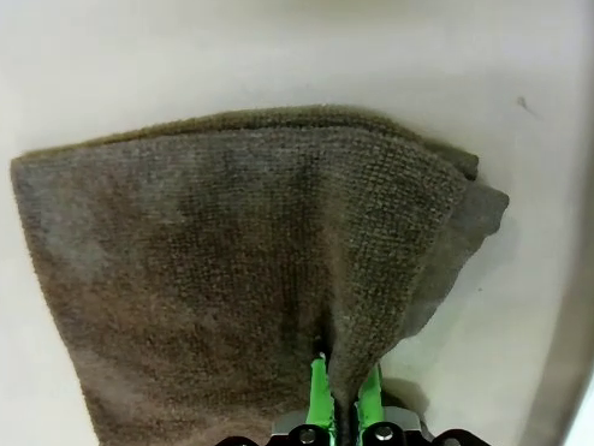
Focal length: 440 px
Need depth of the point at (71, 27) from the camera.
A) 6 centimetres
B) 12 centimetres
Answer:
B)
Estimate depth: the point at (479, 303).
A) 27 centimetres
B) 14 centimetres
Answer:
B)
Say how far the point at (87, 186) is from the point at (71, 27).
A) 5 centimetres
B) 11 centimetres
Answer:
A)
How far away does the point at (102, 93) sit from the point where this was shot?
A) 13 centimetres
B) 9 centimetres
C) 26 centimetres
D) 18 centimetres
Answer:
A)
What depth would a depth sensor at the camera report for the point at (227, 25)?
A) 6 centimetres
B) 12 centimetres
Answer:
B)
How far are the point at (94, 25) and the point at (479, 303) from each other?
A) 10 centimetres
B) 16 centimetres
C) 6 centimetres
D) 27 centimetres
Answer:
B)
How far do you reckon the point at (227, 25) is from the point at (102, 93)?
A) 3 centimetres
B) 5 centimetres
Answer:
B)
